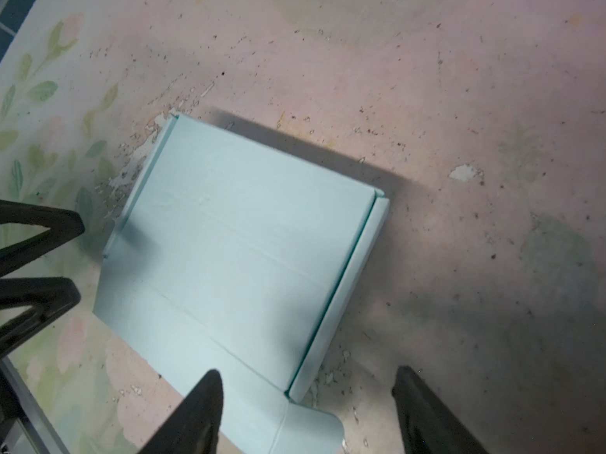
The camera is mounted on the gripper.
Is the gripper's aim off the box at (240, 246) by no more than 2 centimetres? Return a boolean.
false
Along the approach direction, how far must the gripper still advance to reach the box in centimetres? Digits only.
7
